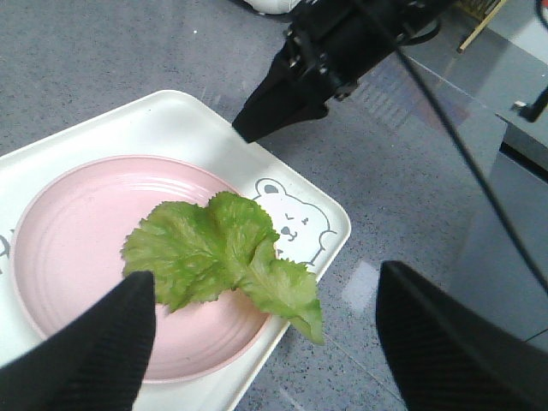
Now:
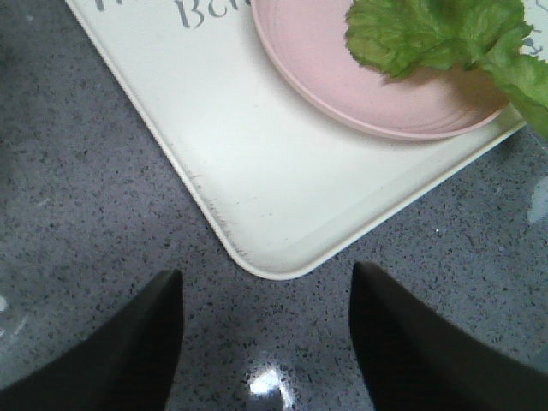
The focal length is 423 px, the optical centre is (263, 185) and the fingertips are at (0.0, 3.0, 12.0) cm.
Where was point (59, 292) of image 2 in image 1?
out of view
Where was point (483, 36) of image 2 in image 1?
[244, 247]
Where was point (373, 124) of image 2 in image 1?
[160, 368]
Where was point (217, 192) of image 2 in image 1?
out of view
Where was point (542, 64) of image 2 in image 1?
[292, 266]
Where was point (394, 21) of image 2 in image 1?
[167, 250]
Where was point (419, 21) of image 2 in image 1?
[190, 245]
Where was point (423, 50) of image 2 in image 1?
[197, 272]
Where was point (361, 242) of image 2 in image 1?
out of view
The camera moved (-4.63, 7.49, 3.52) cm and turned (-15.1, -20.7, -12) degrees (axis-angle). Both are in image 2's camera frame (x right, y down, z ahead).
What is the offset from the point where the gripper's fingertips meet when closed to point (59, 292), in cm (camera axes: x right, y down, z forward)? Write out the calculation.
Match in image 1: out of view, so can't triangulate
Depth ≈ 22.1 cm
Right of the camera = (x - centre x) × depth / focal length = (59 - 263) × 22.1 / 423 = -10.7 cm
Down from the camera = (y - centre y) × depth / focal length = (292 - 185) × 22.1 / 423 = 5.6 cm
Offset = (right, down, depth) - fingertips = (-10.7, 5.6, 22.1) - (0.0, 3.0, 12.0) = (-10.7, 2.6, 10.1) cm
Would closing now pinch that exact spot? no
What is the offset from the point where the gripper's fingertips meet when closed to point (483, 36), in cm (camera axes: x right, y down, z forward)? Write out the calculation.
Match in image 1: (244, 247)
Lens distortion: small
Without the rotation = (244, 247) rotated by (15.1, 20.7, 12) degrees = (400, 146)
Disparity in y = 146 - 36 = 110 px
Pixels from centre = 146 - 185 = -39 px
Depth = (focal length × move down - pixels from centre × move ahead) / disparity = (423 × 7.49 - (-39) × 3.52) / 110 = (3168.27 - (-137.28)) / 110 = 3305.55 / 110 = 30.1 cm
Right of the camera ≈ 15.5 cm
Down from the camera ≈ -10.5 cm
Offset = (right, down, depth) - fingertips = (15.5, -10.5, 30.1) - (0.0, 3.0, 12.0) = (15.5, -13.5, 18.1) cm
Would closing now pinch that exact spot? no
